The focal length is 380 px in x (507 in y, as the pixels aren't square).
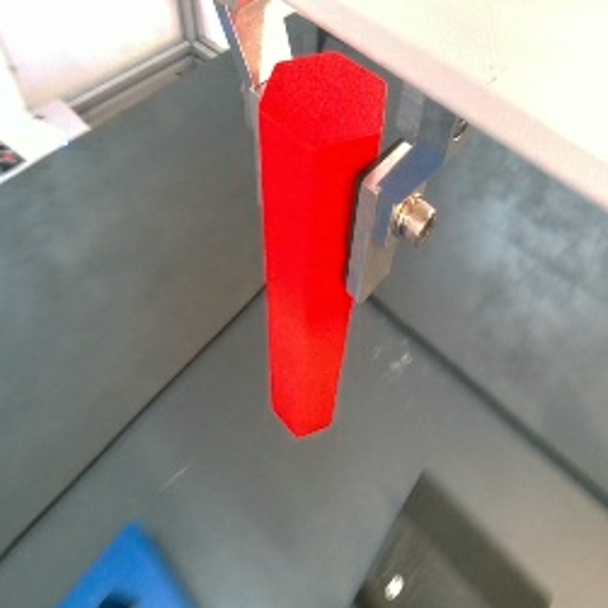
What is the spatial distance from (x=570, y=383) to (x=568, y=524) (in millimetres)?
102

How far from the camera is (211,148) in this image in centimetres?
44.3

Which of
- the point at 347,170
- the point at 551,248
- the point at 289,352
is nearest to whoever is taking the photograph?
the point at 347,170

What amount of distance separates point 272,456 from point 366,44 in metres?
0.346

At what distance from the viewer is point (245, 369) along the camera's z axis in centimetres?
43.7

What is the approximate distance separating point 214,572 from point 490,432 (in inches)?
11.89

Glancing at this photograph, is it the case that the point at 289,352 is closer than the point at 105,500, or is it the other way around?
the point at 289,352

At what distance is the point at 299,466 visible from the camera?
385 mm

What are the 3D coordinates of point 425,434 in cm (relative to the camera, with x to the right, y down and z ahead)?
(12.9, 10.5, 40.7)

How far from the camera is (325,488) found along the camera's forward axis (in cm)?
37.6

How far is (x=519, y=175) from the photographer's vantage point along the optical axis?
410 mm

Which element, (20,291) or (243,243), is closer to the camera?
(20,291)

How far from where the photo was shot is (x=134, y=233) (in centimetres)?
39.4

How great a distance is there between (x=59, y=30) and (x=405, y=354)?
75.9 centimetres

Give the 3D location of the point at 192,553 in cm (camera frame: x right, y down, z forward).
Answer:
(-10.2, 17.2, 34.2)

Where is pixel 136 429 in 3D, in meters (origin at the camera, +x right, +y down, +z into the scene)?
(-0.177, 0.100, 0.396)

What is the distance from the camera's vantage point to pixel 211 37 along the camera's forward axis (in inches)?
33.72

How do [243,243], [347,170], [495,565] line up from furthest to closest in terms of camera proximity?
[243,243] → [495,565] → [347,170]

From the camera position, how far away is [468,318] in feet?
1.419

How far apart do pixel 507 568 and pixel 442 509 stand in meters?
0.059

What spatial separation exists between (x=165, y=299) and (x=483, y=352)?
35.4cm

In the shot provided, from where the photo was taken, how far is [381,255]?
13.0 centimetres

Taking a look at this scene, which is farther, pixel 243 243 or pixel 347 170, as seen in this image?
pixel 243 243
